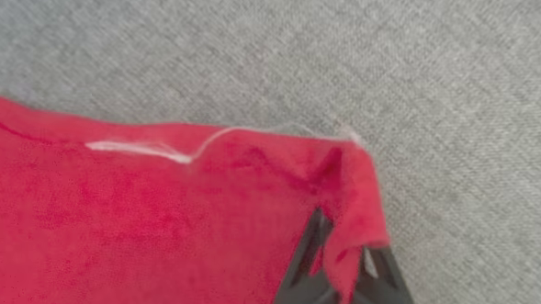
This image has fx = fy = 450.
How far back from the lens is the surface at (366, 39)?
a. 3 inches
b. 5 inches

b

how far apart the surface at (30, 287) and the surface at (365, 64)
a. 4 inches
b. 3 inches
c. 11 inches
d. 7 inches

a

How far from the camera would you say the surface at (10, 109) is?
a. 5 inches
b. 3 inches

a

Find the depth of the surface at (365, 64).
a. 12 inches
b. 8 inches
c. 5 inches
d. 18 inches

c

How far is it from the surface at (539, 161) over to the surface at (416, 17)?
a. 13 inches
b. 4 inches
c. 2 inches
d. 7 inches

c

i need the depth for the surface at (416, 17)
a. 7 inches
b. 5 inches

b

camera to the surface at (30, 287) distance pls
a. 3 inches
b. 5 inches

b

How far are the surface at (10, 109) and the surface at (366, 39) from each other?
a. 4 inches
b. 2 inches

a

